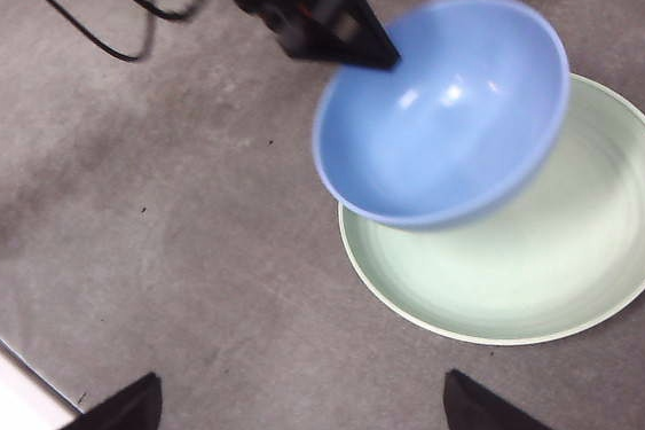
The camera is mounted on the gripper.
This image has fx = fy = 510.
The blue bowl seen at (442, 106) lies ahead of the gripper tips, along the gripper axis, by 22.9 centimeters.
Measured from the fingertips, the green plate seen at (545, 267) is 24.7 centimeters away.
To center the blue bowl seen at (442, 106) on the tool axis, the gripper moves 8.6 centimeters to the right and 4.8 centimeters up.
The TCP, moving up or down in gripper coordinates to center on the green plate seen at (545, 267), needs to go 4.5 centimeters down.
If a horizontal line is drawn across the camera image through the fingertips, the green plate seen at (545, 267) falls above it.
